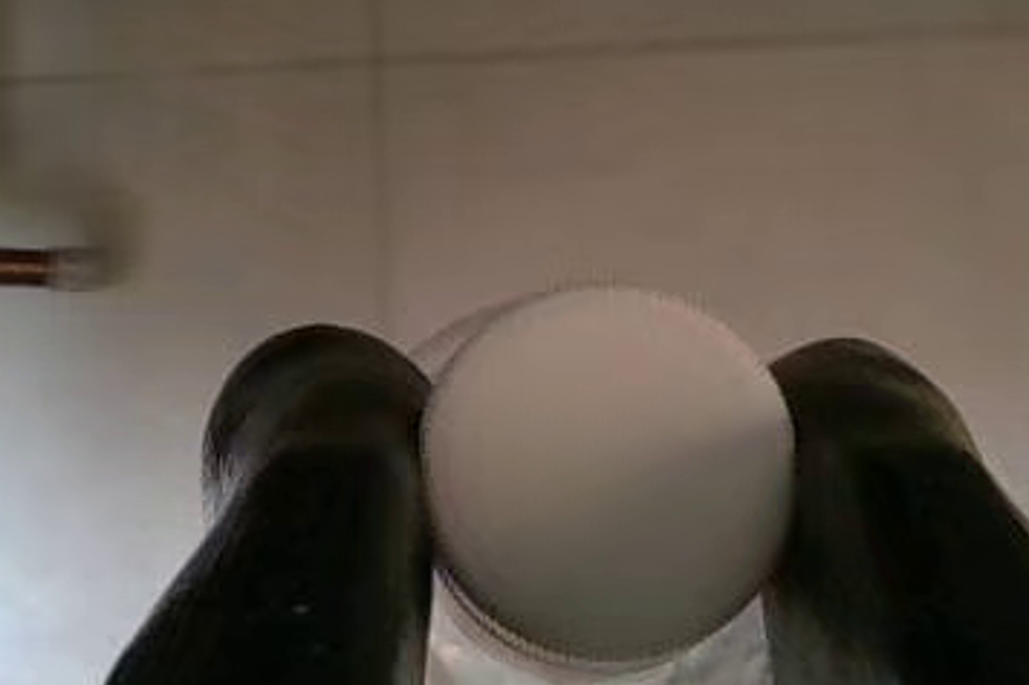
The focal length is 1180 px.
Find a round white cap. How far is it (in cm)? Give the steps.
Pixel: (605, 432)
Opposite edges: (606, 290), (606, 660)
Apparent size = 660 − 290 = 370 px
Actual size ≈ 2.8 cm
Distance = focal length × actual size / apparent size = 1180 × 2.8 / 370 = 8.9 cm
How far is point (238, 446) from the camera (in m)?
0.090
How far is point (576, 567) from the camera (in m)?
0.082
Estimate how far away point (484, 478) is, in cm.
8.4
